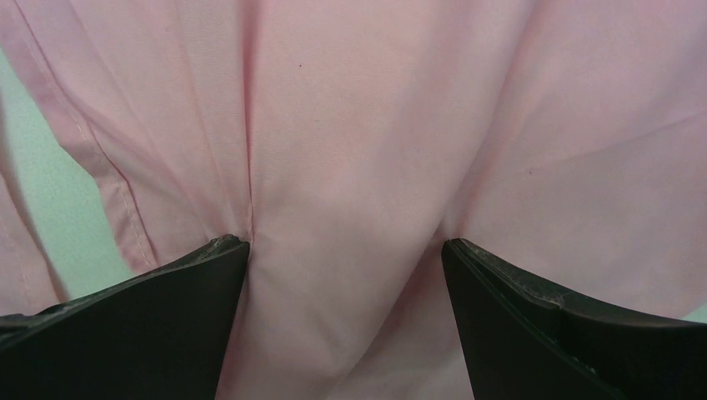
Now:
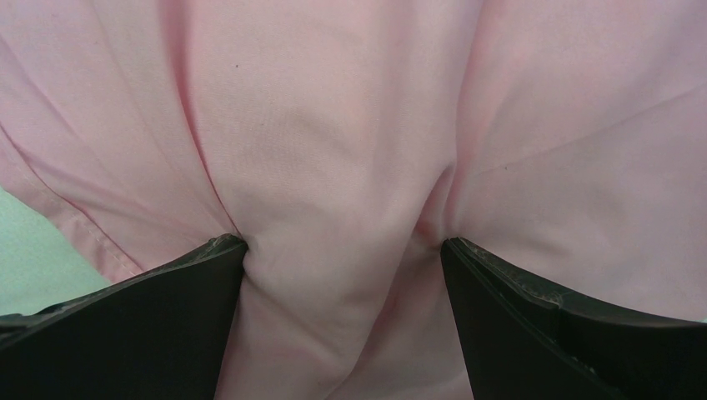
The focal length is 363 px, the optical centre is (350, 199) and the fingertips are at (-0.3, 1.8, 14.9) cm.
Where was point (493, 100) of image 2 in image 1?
[524, 110]
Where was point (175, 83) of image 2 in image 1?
[241, 73]
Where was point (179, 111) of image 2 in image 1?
[238, 100]
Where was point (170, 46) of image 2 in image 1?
[241, 39]
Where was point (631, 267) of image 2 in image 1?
[628, 269]
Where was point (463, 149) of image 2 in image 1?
[492, 153]
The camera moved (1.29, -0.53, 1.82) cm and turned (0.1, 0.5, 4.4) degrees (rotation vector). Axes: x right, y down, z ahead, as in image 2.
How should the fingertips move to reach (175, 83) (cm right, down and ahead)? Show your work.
Same point in image 1: (241, 73)
Lens distortion: small
Without the rotation = (241, 73) rotated by (-0.1, -0.5, -4.4) degrees = (228, 82)
Parallax in x = 228 - 175 = 53 px
Pixels from centre = 228 - 350 = -122 px
Depth = (focal length × move right - pixels from centre × move ahead) / parallax = (363 × 1.29 - (-122) × 1.82) / 53 = (468.27 - (-222.04)) / 53 = 690.31 / 53 = 13.0 cm
Right of the camera = (x - centre x) × depth / focal length = (175 - 350) × 13.0 / 363 = -6.3 cm
Down from the camera = (y - centre y) × depth / focal length = (83 - 199) × 13.0 / 363 = -4.2 cm
Offset = (right, down, depth) - fingertips = (-6.3, -4.2, 13.0) - (-0.3, 1.8, 14.9) = (-6.0, -6.0, -1.9) cm
Between the fingers? no
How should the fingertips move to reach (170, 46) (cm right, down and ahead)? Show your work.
Same point in image 1: (241, 39)
Lens distortion: small
Without the rotation = (241, 39) rotated by (-0.1, -0.5, -4.4) degrees = (226, 48)
Parallax in x = 226 - 170 = 56 px
Pixels from centre = 226 - 350 = -124 px
Depth = (focal length × move right - pixels from centre × move ahead) / parallax = (363 × 1.29 - (-124) × 1.82) / 56 = (468.27 - (-225.68)) / 56 = 693.95 / 56 = 12.4 cm
Right of the camera = (x - centre x) × depth / focal length = (170 - 350) × 12.4 / 363 = -6.1 cm
Down from the camera = (y - centre y) × depth / focal length = (46 - 199) × 12.4 / 363 = -5.2 cm
Offset = (right, down, depth) - fingertips = (-6.1, -5.2, 12.4) - (-0.3, 1.8, 14.9) = (-5.8, -7.0, -2.5) cm
Between the fingers? no
